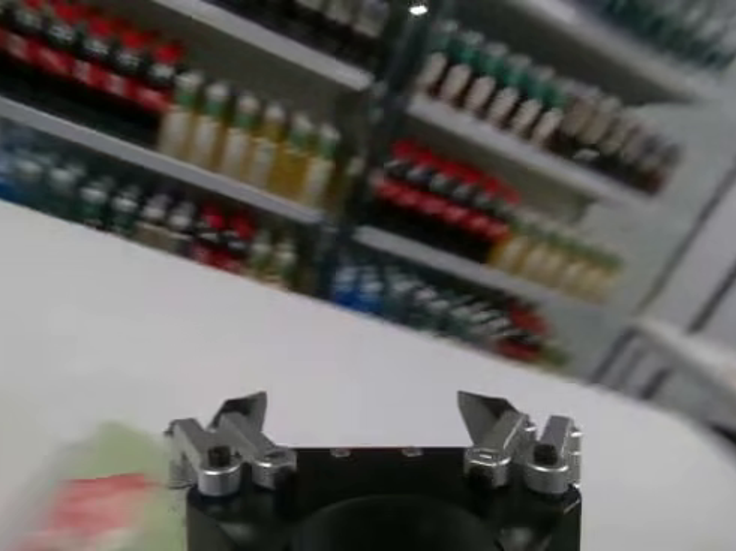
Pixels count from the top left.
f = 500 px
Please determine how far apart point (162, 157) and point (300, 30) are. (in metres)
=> 0.451 m.
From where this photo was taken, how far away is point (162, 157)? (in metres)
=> 1.157 m.
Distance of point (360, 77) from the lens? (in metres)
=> 1.212 m.
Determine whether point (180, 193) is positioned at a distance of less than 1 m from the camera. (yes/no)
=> No.
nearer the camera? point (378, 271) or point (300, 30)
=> Point (300, 30).
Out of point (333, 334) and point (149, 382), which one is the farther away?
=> Point (333, 334).
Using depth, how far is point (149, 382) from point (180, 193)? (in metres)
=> 1.160 m.
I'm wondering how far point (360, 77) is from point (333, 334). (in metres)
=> 0.851 m.
